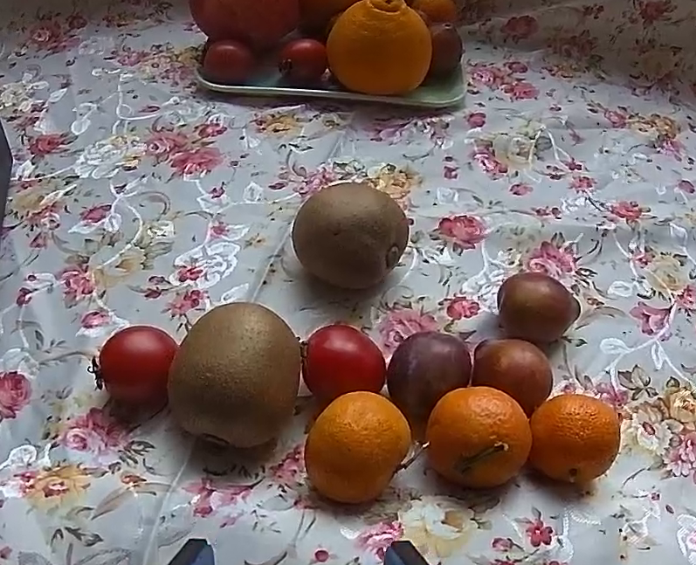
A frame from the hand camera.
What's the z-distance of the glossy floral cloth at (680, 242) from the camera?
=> About 365 mm
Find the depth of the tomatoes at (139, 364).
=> About 256 mm
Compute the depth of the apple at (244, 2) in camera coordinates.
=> About 408 mm
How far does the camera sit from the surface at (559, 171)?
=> About 397 mm
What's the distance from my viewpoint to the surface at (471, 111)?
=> About 429 mm
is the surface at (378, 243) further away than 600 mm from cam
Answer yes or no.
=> No
